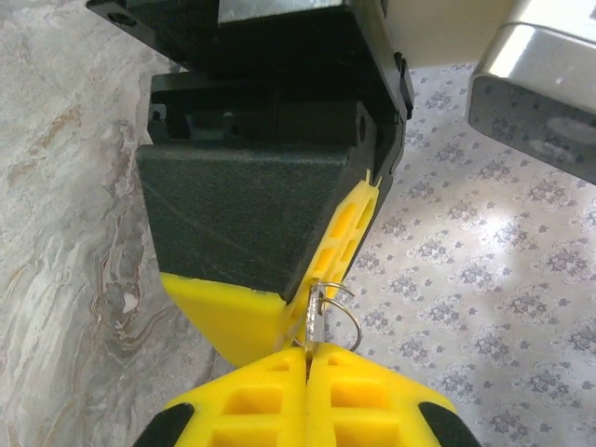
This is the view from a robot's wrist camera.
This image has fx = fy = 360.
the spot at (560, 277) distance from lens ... 56.0 cm
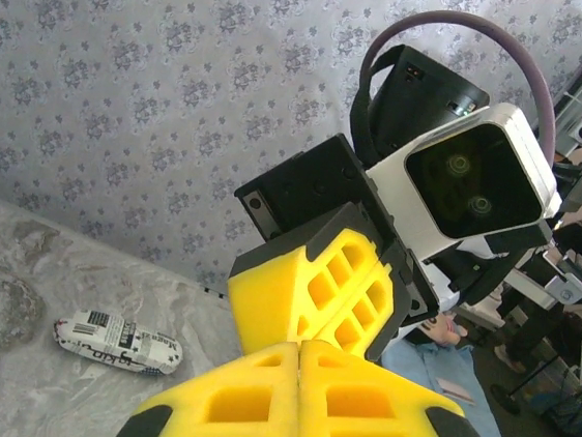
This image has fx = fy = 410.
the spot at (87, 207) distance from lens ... 73.3 cm
